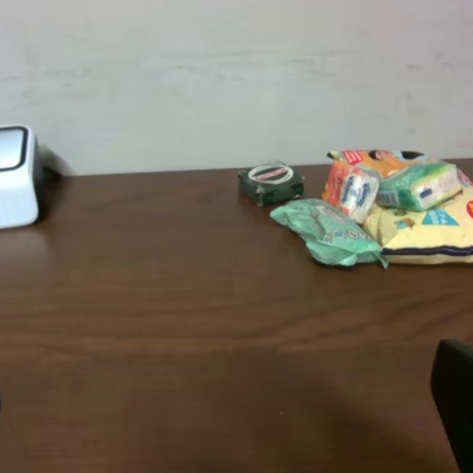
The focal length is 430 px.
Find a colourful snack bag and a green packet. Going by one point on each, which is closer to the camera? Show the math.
Colourful snack bag: at (351, 189), depth ≈ 43.3 cm
Green packet: at (342, 245), depth ≈ 39.0 cm
Compare the depths: 39.0 < 43.3
Closer to the camera: green packet
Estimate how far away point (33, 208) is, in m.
0.47
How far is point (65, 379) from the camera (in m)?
0.30
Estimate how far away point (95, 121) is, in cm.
56.2
